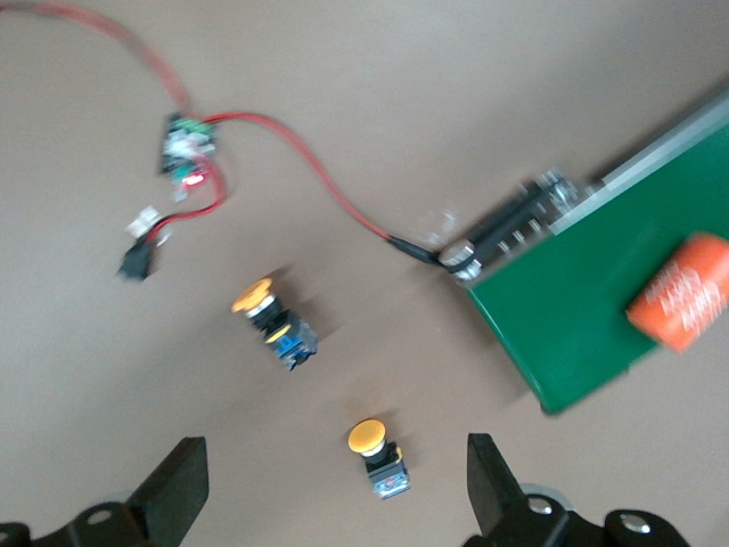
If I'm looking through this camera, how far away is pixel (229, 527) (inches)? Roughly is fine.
19 inches
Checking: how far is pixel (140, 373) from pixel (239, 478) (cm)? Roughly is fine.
15 centimeters
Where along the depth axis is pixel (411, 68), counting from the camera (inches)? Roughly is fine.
14 inches
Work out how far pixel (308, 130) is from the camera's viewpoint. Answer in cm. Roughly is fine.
36 centimeters
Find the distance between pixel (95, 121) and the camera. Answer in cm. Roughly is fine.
35 centimeters
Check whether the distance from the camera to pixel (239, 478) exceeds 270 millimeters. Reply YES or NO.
YES
